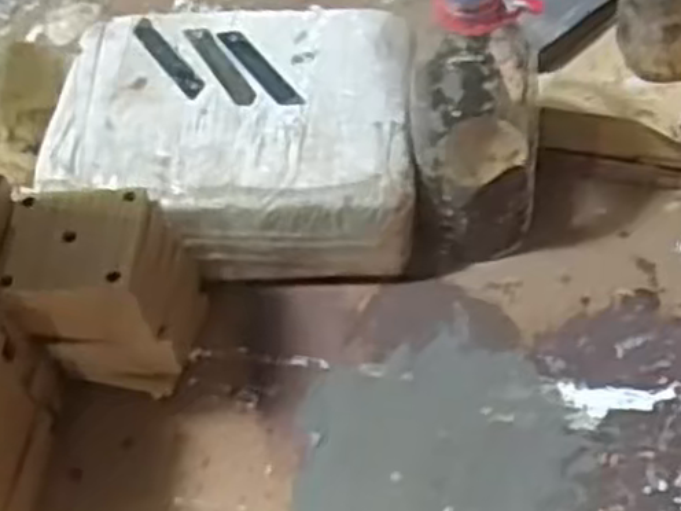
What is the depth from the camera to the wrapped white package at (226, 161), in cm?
74.0
